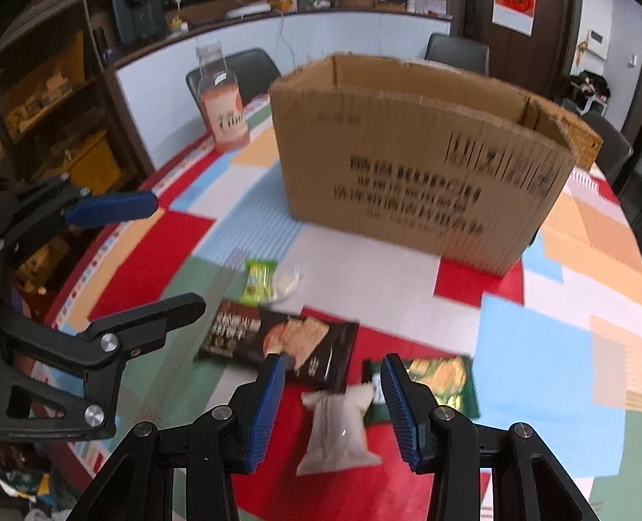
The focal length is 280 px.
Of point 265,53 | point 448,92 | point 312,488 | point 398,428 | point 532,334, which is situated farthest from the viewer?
point 265,53

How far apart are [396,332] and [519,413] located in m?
0.129

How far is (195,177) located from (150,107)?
0.714 m

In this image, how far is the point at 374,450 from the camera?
0.156 meters

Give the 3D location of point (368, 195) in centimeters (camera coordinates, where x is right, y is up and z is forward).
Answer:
(3.9, 5.5, 22.8)

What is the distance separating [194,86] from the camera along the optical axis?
665mm

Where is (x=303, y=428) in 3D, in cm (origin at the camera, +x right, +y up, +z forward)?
(-1.3, -11.8, 17.1)

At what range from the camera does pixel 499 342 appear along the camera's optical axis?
0.195 meters

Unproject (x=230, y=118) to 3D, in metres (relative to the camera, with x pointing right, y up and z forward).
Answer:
(-0.142, 0.225, 0.377)

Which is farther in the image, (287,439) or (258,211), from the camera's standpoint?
(258,211)

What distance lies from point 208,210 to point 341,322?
0.227 m

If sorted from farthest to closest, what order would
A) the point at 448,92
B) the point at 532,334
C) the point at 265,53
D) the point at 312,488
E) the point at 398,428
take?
1. the point at 265,53
2. the point at 448,92
3. the point at 532,334
4. the point at 312,488
5. the point at 398,428

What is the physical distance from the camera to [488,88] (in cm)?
21.2

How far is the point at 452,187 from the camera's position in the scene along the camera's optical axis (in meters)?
0.185

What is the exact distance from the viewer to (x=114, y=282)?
271 millimetres

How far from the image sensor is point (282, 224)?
0.976 feet

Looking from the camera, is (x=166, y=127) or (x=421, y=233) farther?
(x=166, y=127)

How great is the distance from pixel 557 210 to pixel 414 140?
30.8 centimetres

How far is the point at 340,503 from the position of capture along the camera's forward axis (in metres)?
0.134

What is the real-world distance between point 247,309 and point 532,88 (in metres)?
2.636

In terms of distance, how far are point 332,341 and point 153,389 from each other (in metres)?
0.166

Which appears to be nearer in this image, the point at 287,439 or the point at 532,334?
the point at 287,439

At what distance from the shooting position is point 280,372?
0.112 m
